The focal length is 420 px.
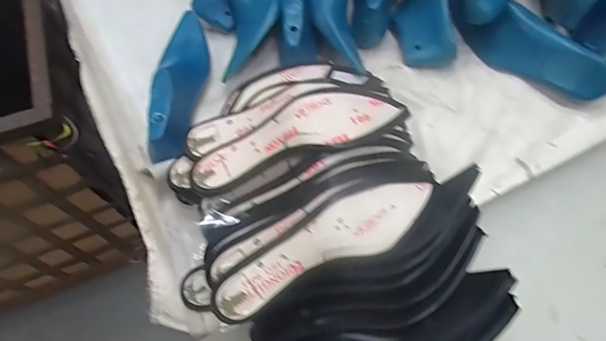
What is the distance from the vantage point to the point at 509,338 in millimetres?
446

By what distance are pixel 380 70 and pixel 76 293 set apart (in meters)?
1.238

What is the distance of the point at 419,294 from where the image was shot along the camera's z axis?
0.401 meters

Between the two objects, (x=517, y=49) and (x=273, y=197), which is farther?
(x=517, y=49)

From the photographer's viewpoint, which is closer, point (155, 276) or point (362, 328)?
point (362, 328)

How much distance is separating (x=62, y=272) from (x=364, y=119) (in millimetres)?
1000

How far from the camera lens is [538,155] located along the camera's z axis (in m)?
0.529

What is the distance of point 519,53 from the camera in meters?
0.581

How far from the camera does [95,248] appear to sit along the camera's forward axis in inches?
41.75

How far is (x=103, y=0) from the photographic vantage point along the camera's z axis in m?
0.697

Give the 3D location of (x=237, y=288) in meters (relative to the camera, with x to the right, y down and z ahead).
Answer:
(-0.060, 0.108, 0.386)

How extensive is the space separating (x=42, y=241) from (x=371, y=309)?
2.756 ft

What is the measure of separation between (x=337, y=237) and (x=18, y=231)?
0.807 meters

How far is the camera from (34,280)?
1.084m

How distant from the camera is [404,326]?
39.7 centimetres

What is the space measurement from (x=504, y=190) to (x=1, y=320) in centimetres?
148.4

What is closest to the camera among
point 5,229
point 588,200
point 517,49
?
point 588,200

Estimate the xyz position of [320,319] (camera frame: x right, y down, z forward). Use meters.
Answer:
(0.017, 0.141, 0.400)

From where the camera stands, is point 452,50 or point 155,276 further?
point 452,50

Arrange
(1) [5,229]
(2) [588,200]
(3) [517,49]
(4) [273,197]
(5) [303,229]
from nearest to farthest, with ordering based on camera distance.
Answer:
(5) [303,229] < (4) [273,197] < (2) [588,200] < (3) [517,49] < (1) [5,229]

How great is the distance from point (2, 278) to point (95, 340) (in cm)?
48.8

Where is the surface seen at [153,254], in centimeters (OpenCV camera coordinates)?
(-19.0, 10.6, 53.7)

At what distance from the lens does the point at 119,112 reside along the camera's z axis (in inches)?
23.53
